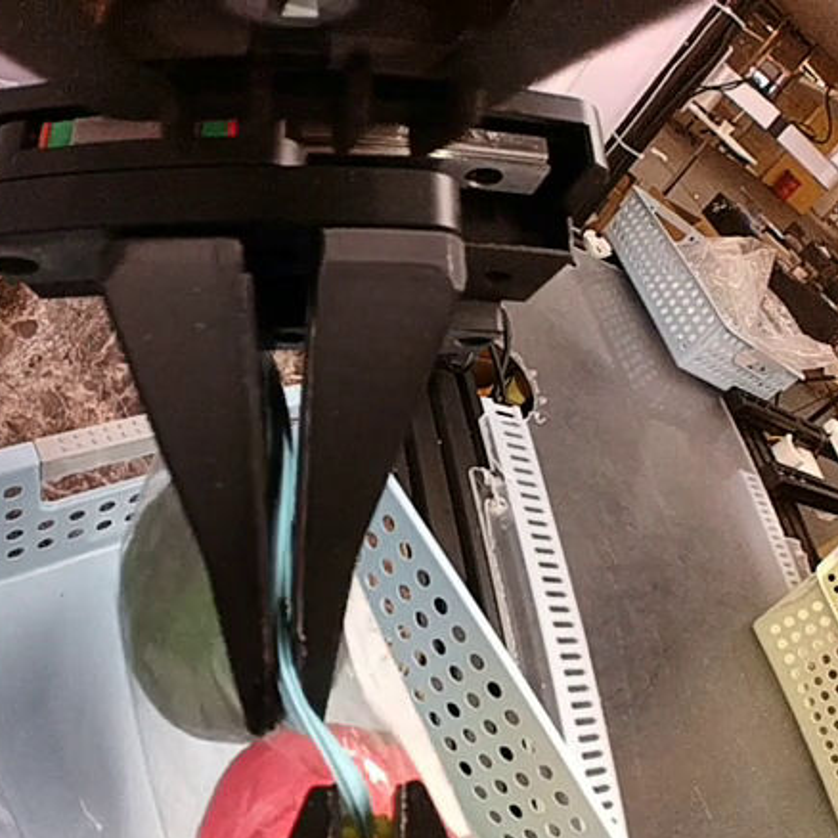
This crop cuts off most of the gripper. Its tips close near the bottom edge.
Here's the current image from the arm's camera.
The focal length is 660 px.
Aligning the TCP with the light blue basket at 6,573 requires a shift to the left.
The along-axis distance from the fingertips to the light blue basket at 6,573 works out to 15.8 centimeters.
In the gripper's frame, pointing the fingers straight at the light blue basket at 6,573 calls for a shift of 15.9 centimeters to the left and 6.6 centimeters down.
